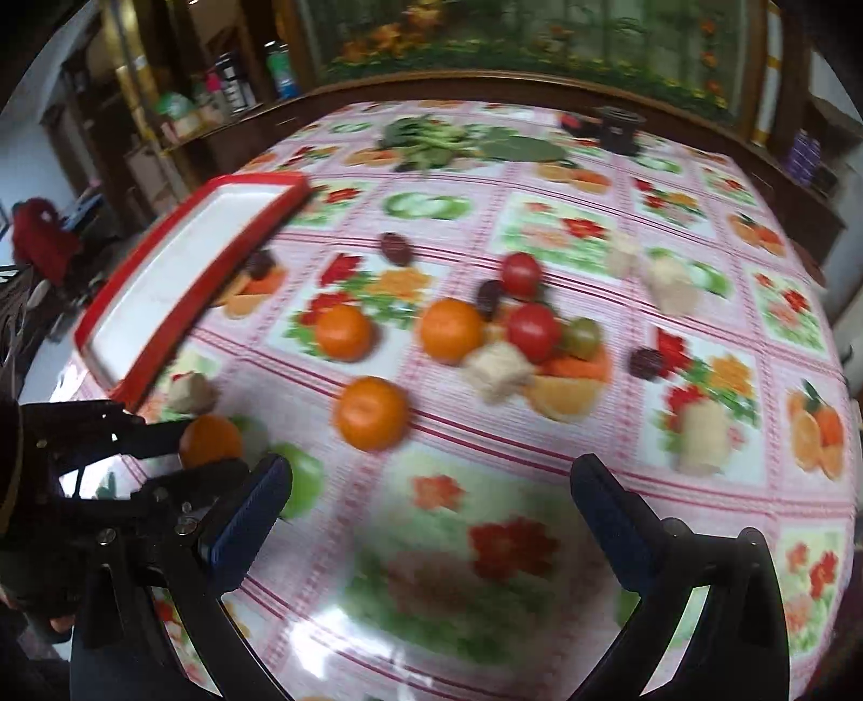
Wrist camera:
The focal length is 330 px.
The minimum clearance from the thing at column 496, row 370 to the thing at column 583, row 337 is 0.03 m.
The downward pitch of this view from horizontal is 56°.
